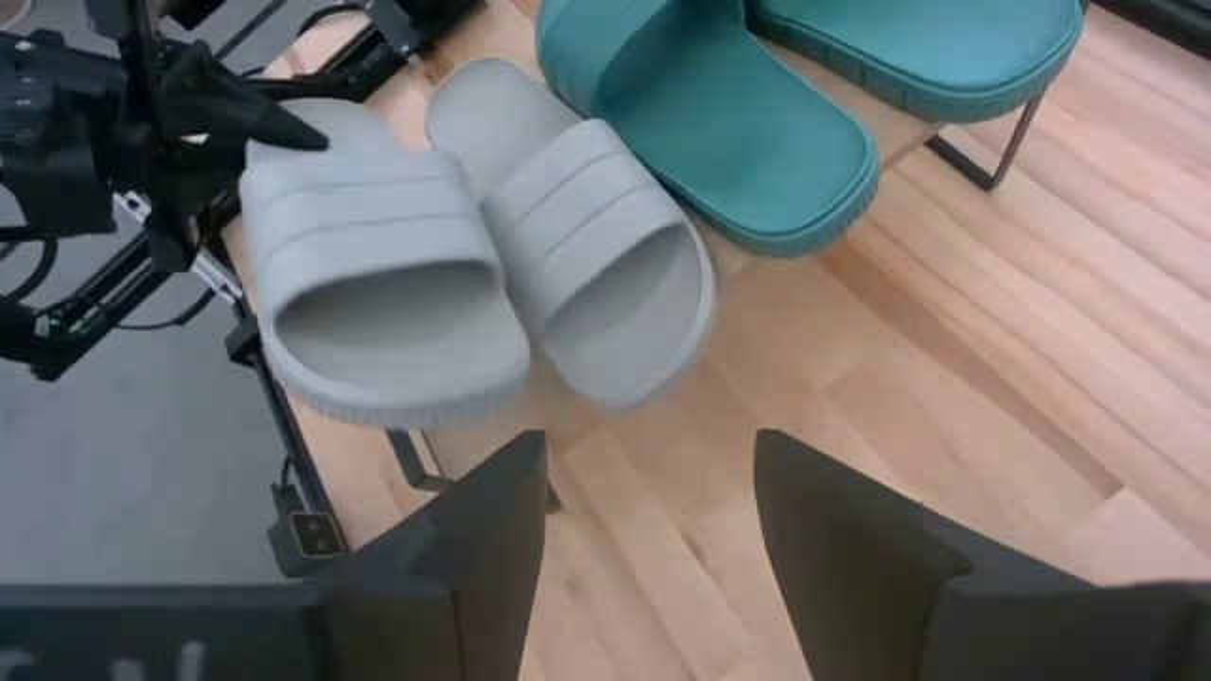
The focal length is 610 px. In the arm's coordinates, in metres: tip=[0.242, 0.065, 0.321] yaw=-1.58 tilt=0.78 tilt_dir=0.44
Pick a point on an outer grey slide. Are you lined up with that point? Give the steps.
Outer grey slide: at (381, 284)
Spot straight below the gripper: (820, 523)
Error right in the picture ≈ -0.155 m
Error up in the picture ≈ 0.094 m
Picture right, in the arm's axes = (cos(yaw), sin(yaw)) = (cos(-1.58), sin(-1.58)) = (-0.009, -1.000)
Picture up, in the arm's axes = (-sin(yaw), cos(yaw)) = (1.000, -0.009)
Move = error right * picture right + error up * picture up = -0.155 * (-0.009, -1.000) + 0.094 * (1.000, -0.009) = (0.095, 0.154) m
Goal = tip + move = (0.242, 0.065) + (0.095, 0.154) = (0.337, 0.219) m
Length of the move = sqrt(0.095^2 + 0.154^2) = 0.181 m
Lined up (within 0.02 m)? 0.181 >= 0.02, so no
